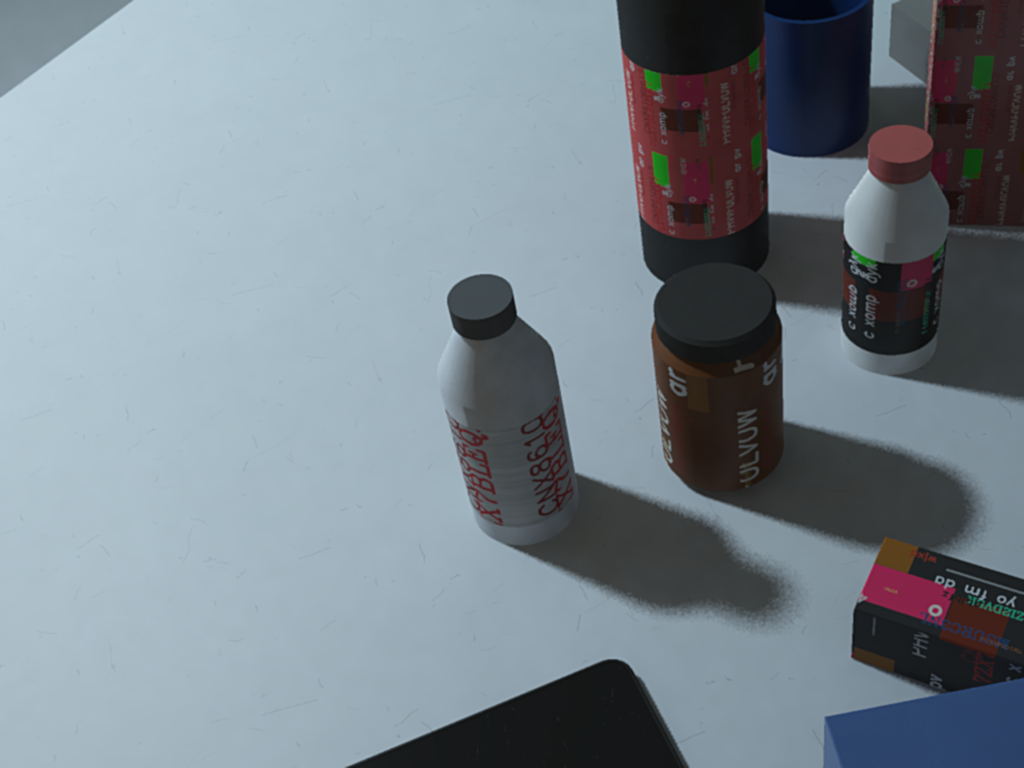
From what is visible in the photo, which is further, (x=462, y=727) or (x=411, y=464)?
(x=411, y=464)

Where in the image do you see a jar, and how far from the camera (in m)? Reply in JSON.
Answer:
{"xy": [719, 376], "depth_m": 0.644}

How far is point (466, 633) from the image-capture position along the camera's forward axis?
2.210ft

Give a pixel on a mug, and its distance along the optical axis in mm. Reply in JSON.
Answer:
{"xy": [817, 74], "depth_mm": 842}

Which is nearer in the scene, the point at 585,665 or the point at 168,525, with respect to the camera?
the point at 585,665

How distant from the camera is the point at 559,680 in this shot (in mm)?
638

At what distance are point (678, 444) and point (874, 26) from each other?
43.6 cm

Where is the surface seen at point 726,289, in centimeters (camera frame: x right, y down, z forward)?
(10.1, -4.5, 65.5)

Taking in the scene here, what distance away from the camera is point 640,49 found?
71.2cm

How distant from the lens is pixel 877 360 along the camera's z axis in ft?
2.440

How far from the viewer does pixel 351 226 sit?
90.8cm

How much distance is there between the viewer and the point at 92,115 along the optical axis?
104.9cm

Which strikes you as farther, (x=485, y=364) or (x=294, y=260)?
(x=294, y=260)

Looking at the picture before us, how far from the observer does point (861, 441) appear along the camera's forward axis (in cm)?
72.0

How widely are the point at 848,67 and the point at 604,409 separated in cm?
27.0

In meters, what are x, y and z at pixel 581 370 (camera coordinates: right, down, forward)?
(0.039, -0.008, 0.786)

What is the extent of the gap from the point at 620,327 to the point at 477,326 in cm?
20.7

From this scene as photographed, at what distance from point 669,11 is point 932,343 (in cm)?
22.8

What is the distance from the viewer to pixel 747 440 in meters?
0.678
